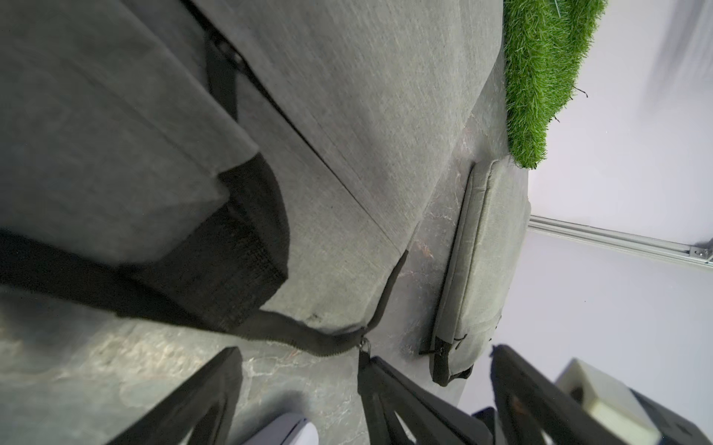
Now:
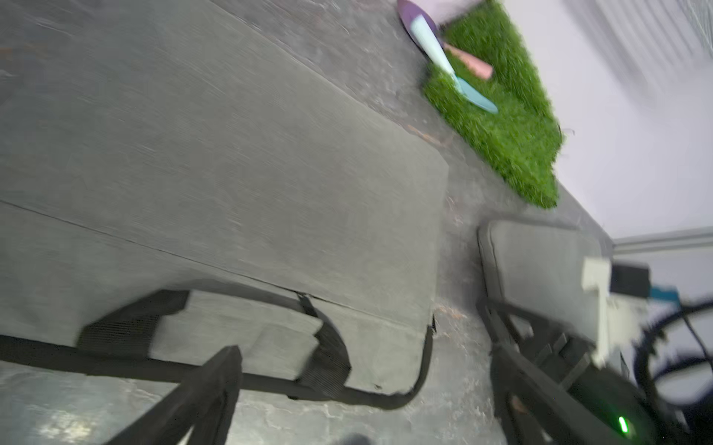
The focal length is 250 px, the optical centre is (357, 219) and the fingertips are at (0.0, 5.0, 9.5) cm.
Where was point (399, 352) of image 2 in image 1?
[366, 273]
